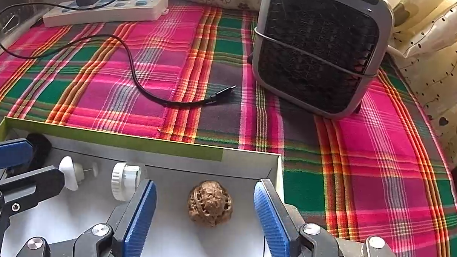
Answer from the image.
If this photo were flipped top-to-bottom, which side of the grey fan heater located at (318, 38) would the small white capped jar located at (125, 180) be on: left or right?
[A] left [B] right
A

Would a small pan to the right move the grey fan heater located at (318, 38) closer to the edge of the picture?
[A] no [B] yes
A

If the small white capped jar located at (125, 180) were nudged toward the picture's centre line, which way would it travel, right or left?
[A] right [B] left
A

